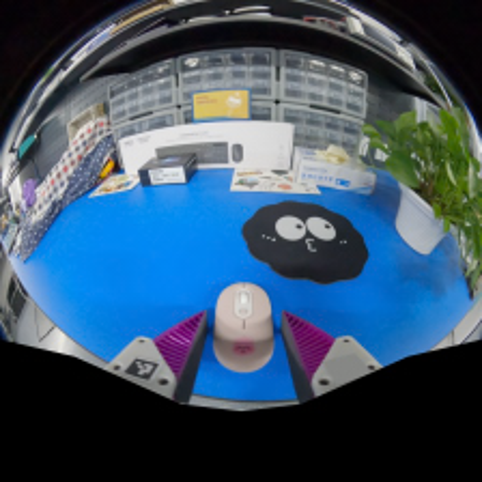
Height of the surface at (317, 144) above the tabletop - 0.08m
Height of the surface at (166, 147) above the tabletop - 0.08m
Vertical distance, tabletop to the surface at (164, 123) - 0.15m
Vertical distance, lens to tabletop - 0.20m
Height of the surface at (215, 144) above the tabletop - 0.08m
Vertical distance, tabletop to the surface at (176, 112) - 0.19m
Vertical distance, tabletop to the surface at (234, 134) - 0.11m
